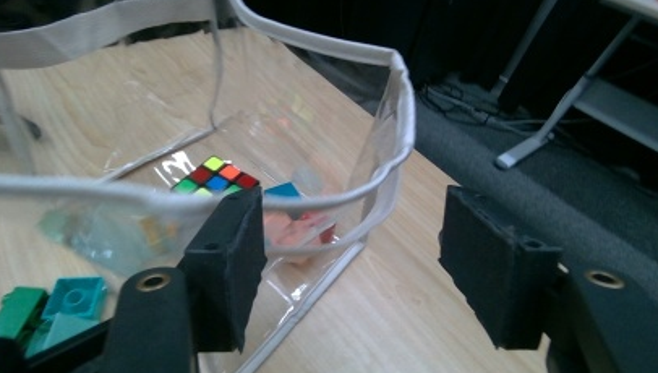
What depth would a depth sensor at the camera report for the point at column 409, row 70 (mm)? Roughly is fine.
Answer:
1676
Who is nearer to the camera, the teal bricks @ column 62, row 304 or the point at column 344, row 47?
Answer:
point at column 344, row 47
The colour cube @ column 216, row 177 and the point at column 430, row 88: how much farther off is the second one (mm)? Roughly is fine.
Answer:
1646
The point at column 642, row 30 is how far from the camera (mm)? Roughly is fine.
Answer:
1429
What distance separates the point at column 96, row 67 from the camera (mm)? Roughly is fine.
Answer:
488
the depth at the point at column 405, row 260 (mm)? Roughly is fine.
Answer:
371
